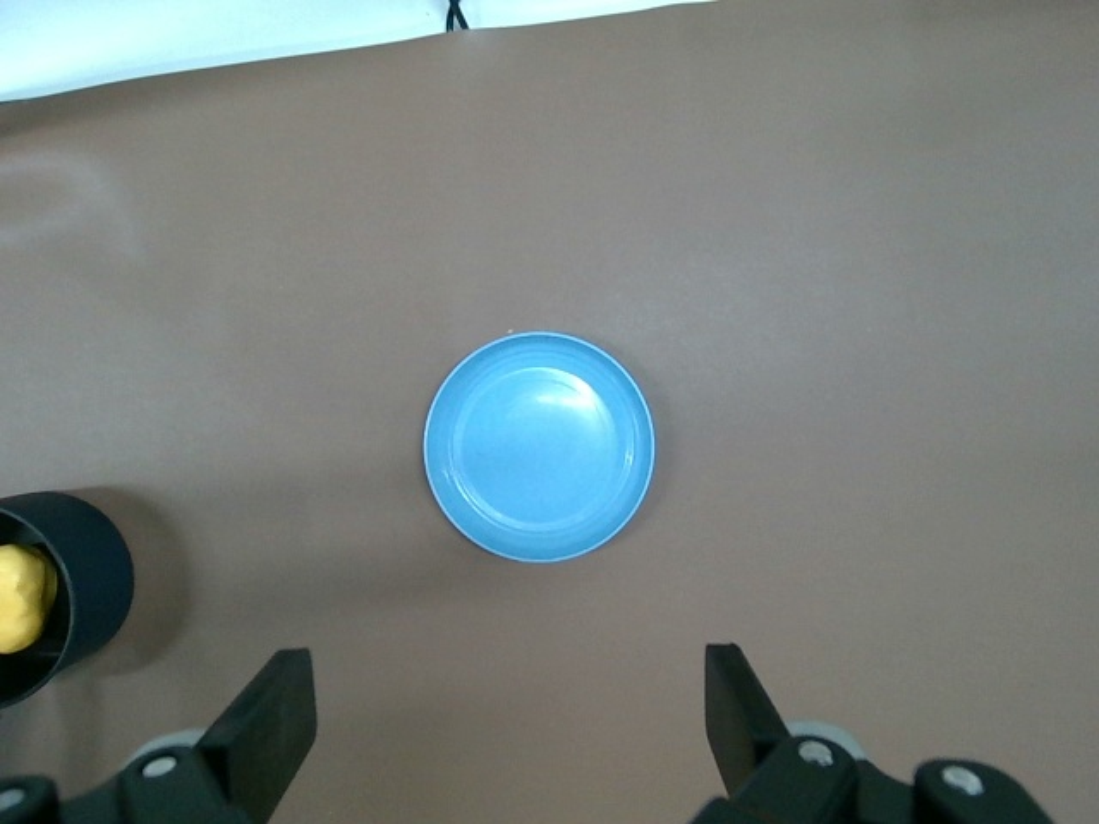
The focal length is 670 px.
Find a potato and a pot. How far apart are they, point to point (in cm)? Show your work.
Potato: at (19, 598), depth: about 54.3 cm
Pot: at (78, 586), depth: about 53.4 cm
Offset across the image: about 5.6 cm
Depth offset = 54.3 - 53.4 = 0.9 cm
Straight-line distance = sqrt(offset across the image^2 + depth offset^2) = sqrt(5.6^2 + 0.9^2) = 5.7 cm
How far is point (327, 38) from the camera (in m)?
0.577
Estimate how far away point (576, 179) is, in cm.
57.8
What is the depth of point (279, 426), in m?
0.598
